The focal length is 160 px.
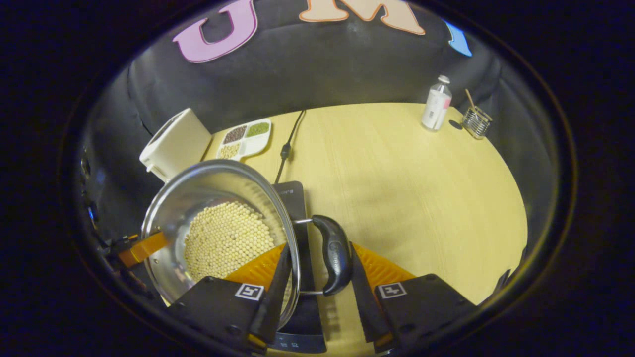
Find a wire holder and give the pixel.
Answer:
[475,123]

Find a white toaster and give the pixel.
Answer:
(173,141)

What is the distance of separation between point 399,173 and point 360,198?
0.332 feet

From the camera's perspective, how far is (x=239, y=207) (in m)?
0.204

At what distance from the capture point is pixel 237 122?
0.462 meters

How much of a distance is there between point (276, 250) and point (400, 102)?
0.608m

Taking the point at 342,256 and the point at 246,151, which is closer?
the point at 342,256

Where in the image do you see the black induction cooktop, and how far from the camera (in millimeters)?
(292, 196), 210 millimeters

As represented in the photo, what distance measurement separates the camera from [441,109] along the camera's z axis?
26.8 centimetres

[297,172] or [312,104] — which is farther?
[312,104]

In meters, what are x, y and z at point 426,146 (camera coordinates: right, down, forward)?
(0.266, -0.100, 0.315)

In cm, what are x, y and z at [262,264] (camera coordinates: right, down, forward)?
(-4.3, 7.2, 10.3)

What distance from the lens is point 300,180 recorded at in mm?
299

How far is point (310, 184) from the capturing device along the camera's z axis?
0.956 feet

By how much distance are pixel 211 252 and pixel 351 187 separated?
26.3 centimetres

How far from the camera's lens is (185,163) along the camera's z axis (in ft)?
0.924

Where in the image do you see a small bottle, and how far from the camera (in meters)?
[436,104], 0.266 meters

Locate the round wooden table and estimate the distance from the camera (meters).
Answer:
(421, 198), 0.242 meters

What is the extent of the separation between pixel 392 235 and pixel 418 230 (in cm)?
5.0

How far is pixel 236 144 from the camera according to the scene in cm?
35.5

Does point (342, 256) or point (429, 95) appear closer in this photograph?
point (342, 256)

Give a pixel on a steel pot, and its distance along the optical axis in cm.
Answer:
(208, 183), 18.5 cm

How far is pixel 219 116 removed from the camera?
1.345 feet
